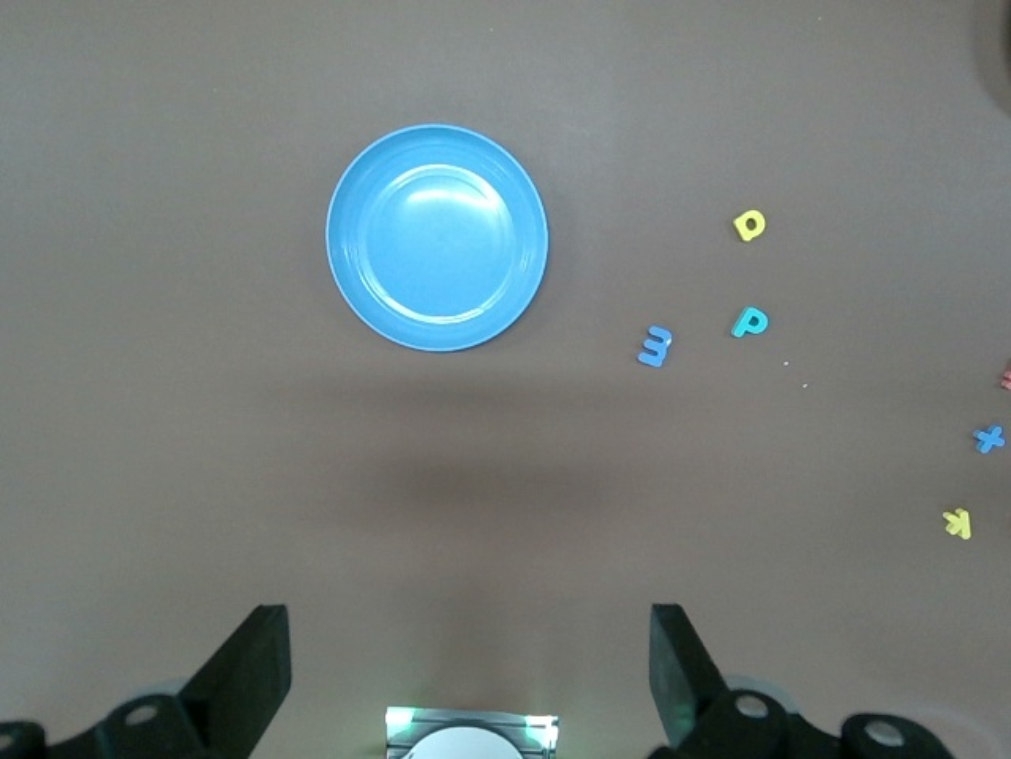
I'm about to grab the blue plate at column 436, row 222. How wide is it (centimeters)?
19.7 centimeters.
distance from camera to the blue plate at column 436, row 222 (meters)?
0.561 meters.
